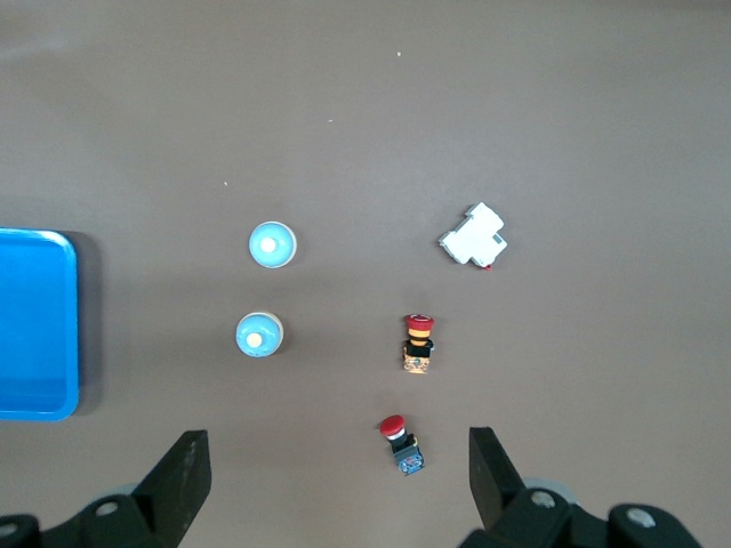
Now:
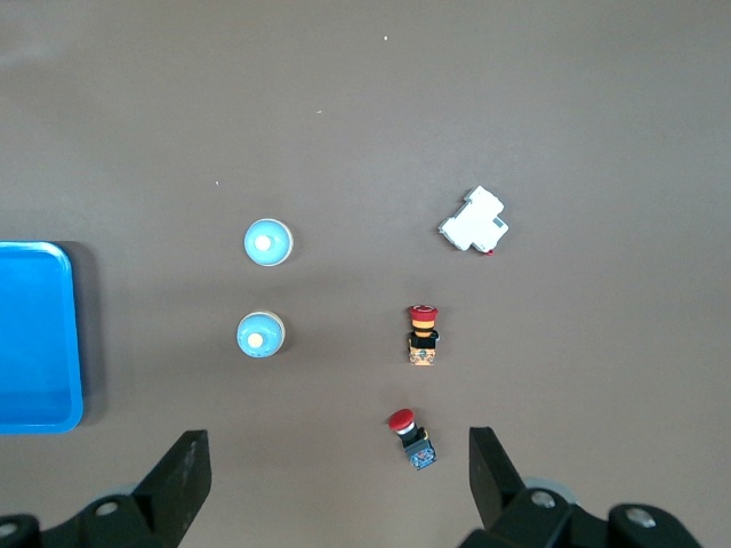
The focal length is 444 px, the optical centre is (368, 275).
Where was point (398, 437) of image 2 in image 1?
[388, 443]
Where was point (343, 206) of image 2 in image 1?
[348, 213]
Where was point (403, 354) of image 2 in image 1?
[398, 361]
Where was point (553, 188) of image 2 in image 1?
[551, 209]
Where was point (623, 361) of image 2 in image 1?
[609, 379]
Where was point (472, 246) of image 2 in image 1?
[471, 260]
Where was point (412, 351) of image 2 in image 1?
[407, 358]
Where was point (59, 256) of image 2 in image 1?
[65, 245]
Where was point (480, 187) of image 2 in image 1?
[481, 204]
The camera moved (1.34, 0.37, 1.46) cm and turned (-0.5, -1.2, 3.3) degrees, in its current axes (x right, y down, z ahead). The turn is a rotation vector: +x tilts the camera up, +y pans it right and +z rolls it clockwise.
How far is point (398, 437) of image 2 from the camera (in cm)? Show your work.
Match in image 1: (388, 443)
Lens distortion: small
Without the rotation = (388, 443) rotated by (0.5, 1.2, -3.3) degrees = (407, 437)
Shift in x = 407 − 398 = 9 px, too small to triangulate
Estimated depth ≈ 63.4 cm
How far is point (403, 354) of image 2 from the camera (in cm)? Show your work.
Match in image 1: (398, 361)
Lens distortion: small
Without the rotation = (398, 361) rotated by (0.5, 1.2, -3.3) degrees = (412, 355)
Shift in x = 412 − 403 = 9 px, too small to triangulate
Estimated depth ≈ 62.0 cm
